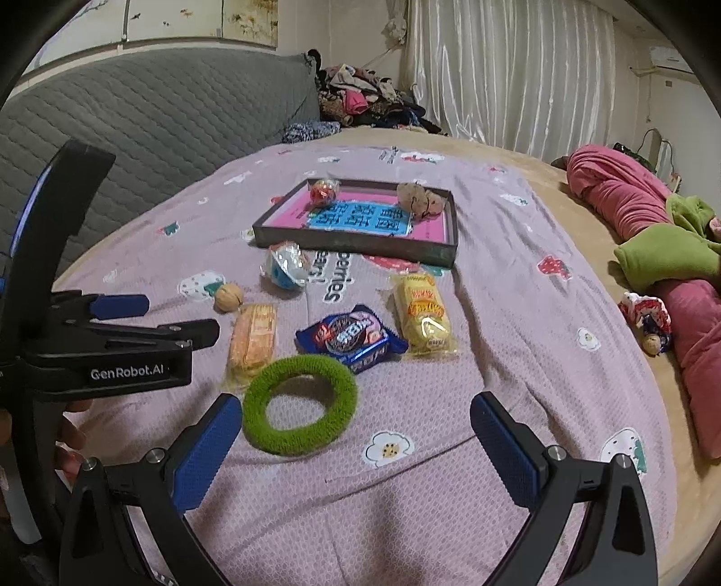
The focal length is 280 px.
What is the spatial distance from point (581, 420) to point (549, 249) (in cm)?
33.6

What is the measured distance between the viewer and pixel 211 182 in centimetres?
64.3

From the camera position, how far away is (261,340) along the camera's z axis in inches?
8.68

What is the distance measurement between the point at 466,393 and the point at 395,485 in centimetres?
9.6

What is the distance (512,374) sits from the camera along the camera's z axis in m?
0.21

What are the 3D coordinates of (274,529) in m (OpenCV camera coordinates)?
(-0.054, 0.138, 0.133)

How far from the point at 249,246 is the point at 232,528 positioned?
1.227ft

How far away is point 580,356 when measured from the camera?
220 mm

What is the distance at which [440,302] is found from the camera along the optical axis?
0.26m

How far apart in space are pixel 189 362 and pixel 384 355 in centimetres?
15.7

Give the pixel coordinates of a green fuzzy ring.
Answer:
(300, 404)

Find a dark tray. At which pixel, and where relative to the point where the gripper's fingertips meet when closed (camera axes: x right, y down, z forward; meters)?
(356, 246), offset (-0.003, -0.132, 0.246)

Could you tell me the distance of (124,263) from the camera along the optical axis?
1.193 ft

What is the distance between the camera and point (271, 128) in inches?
42.34

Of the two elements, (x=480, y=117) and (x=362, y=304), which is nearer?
(x=362, y=304)

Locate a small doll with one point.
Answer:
[649,320]

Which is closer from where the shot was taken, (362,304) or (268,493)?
(268,493)

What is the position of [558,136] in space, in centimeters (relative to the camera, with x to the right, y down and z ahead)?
(197.8, -176.7, 176.0)

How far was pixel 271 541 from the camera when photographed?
12.6cm

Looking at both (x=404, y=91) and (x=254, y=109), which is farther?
(x=404, y=91)
